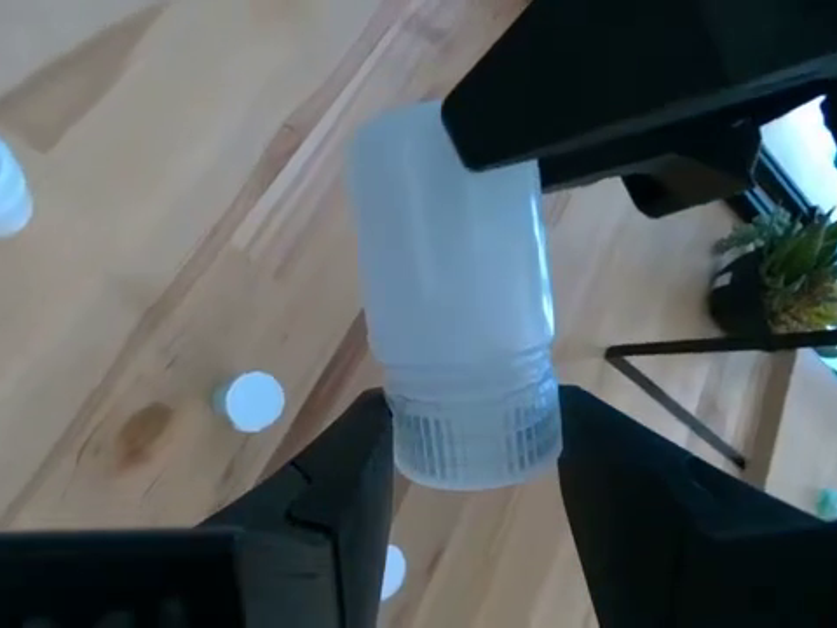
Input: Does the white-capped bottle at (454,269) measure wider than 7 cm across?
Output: no
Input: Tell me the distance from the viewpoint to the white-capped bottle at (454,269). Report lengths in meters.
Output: 0.090 m
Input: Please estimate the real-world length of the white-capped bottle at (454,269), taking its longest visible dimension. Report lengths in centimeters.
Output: 6.3 cm
